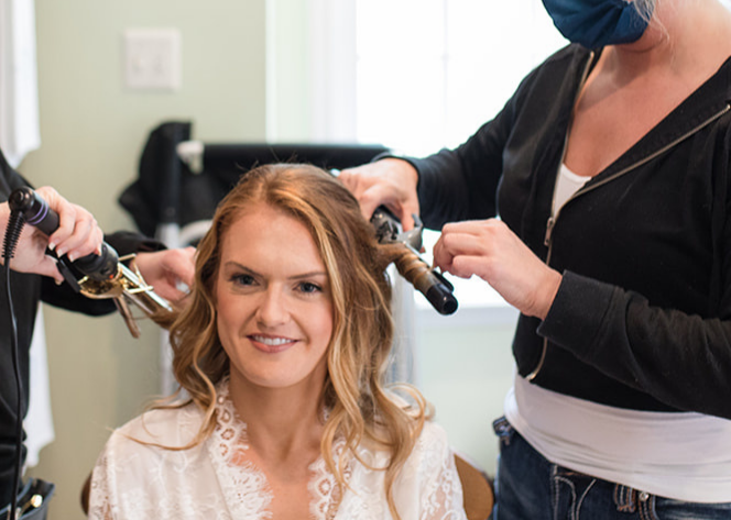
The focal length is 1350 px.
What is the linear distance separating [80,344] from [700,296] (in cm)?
188

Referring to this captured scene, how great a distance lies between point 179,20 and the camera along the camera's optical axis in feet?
9.47

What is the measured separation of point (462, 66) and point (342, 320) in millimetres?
1838

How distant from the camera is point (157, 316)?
160 centimetres

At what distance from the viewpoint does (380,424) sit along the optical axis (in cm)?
162

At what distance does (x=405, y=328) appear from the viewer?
2766mm

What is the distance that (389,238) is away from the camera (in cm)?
162

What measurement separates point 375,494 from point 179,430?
24 cm

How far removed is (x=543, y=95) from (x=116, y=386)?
1657 millimetres

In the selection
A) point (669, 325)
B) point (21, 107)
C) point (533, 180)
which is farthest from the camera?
point (21, 107)

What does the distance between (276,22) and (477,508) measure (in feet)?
5.98

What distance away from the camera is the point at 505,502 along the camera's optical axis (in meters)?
1.69

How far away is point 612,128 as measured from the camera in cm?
152

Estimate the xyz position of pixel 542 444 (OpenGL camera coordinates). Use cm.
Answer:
(20, -21, -158)

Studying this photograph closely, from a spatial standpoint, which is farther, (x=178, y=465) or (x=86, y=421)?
(x=86, y=421)

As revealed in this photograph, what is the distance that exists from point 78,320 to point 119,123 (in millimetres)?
455

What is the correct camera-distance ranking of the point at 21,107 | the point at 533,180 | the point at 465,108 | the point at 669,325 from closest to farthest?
the point at 669,325
the point at 533,180
the point at 21,107
the point at 465,108

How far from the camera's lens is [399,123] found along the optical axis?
3348 millimetres

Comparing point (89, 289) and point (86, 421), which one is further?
point (86, 421)

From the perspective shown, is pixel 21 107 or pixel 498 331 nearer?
pixel 21 107

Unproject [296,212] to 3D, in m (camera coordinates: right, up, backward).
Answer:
(-0.08, 0.05, -1.56)

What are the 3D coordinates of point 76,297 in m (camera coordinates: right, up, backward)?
(-0.39, -0.05, -1.80)

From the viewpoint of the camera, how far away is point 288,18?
324 centimetres
